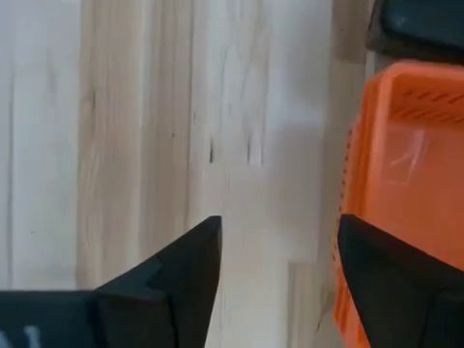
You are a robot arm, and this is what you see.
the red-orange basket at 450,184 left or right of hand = Right.
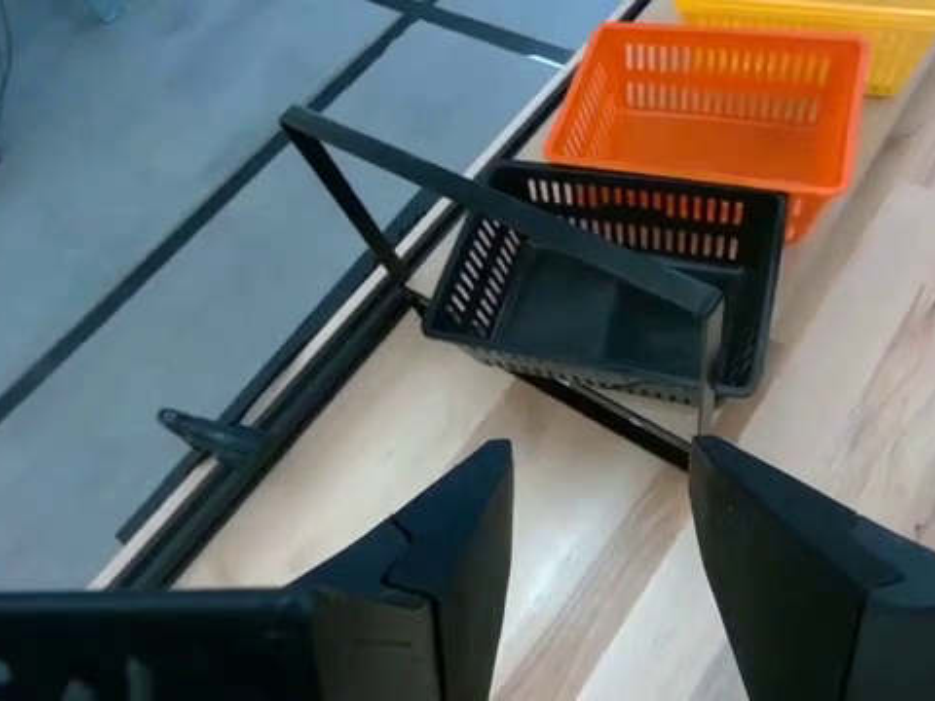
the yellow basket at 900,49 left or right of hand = Right.
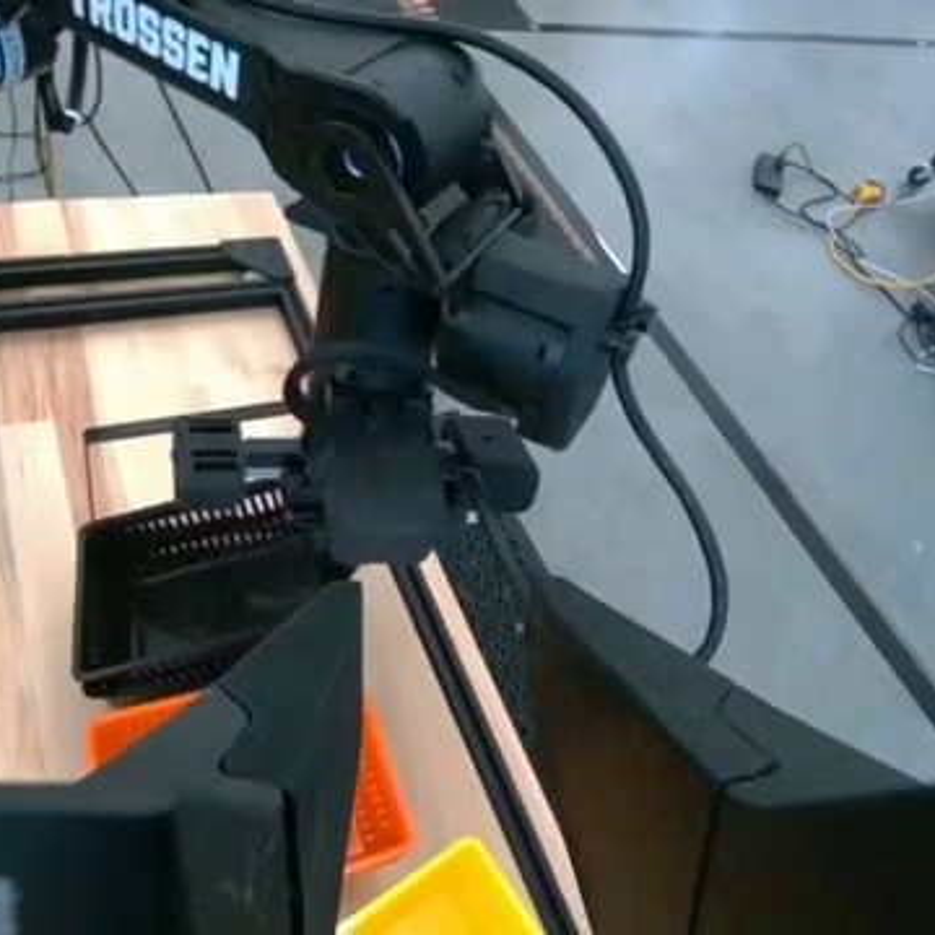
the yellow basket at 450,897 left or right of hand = Right.
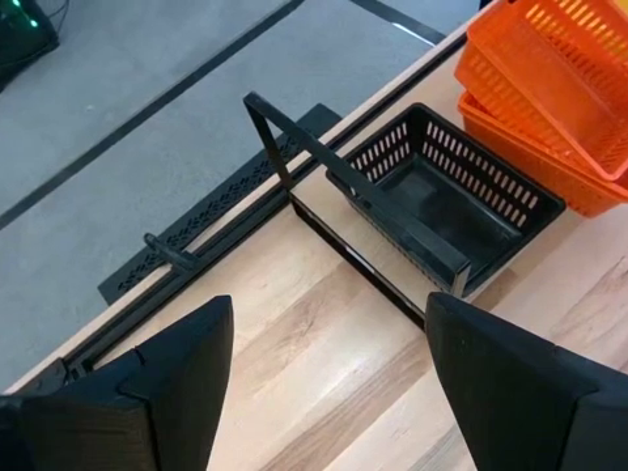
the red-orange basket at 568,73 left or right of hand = Right.
